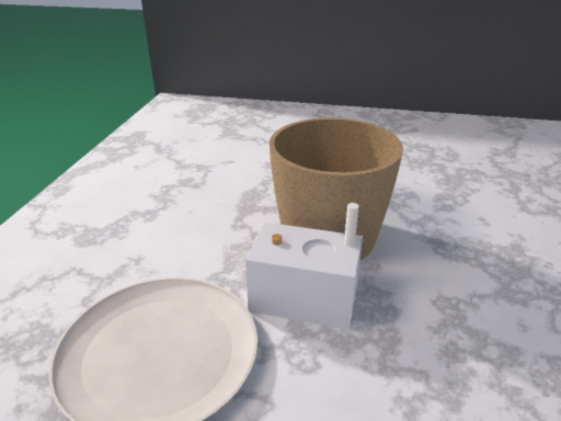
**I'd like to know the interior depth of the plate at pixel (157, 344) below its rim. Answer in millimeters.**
10 mm.

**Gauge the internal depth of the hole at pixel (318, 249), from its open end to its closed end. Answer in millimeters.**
4 mm.

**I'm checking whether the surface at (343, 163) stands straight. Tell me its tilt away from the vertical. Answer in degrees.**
7 deg.

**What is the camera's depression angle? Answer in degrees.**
33 deg.

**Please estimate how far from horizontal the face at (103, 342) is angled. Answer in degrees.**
0 deg.

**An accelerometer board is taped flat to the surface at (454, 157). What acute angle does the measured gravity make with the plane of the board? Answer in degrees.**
90 deg.

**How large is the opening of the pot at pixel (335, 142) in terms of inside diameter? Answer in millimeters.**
121 mm.

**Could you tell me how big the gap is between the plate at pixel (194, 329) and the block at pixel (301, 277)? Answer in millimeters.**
5 mm.

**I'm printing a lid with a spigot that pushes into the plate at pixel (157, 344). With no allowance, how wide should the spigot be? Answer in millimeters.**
160 mm.

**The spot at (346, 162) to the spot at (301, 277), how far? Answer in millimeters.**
189 mm.

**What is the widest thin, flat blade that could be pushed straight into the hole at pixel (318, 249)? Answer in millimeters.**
29 mm.

